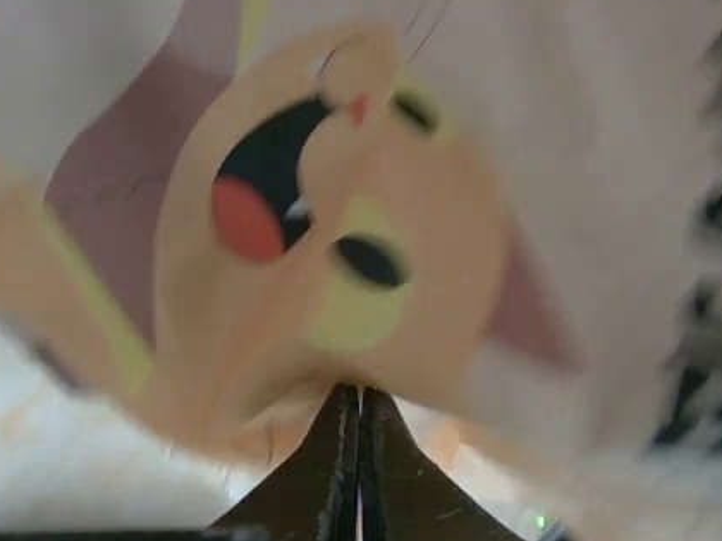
Which of the point at (150, 60) or the point at (62, 473) is the shorter distance from the camera?
point at (150, 60)
How far back is the point at (97, 145) relative to the point at (446, 514), as seen by the camera, in centimetres? Just the number.
8.2
Estimate the distance between the camera and the point at (83, 512). Give it in centimetres. Just the number.
21.9
Please report the distance between the lens and the point at (93, 270). Give it in centimetres. Just the number.
16.9
Tell me the distance between the camera and the point at (153, 473). Give it in centimetres. Just the number.
23.2
How far from the point at (97, 145) is the point at (83, 512), in centimetres? Just the number.
11.8
How far off is the point at (150, 60) from the point at (446, 514), in centimetres? Just the number.
11.9
Kindly provide the distance between the point at (153, 473) and the point at (62, 473). Give it in centimetres. Just the number.
3.0
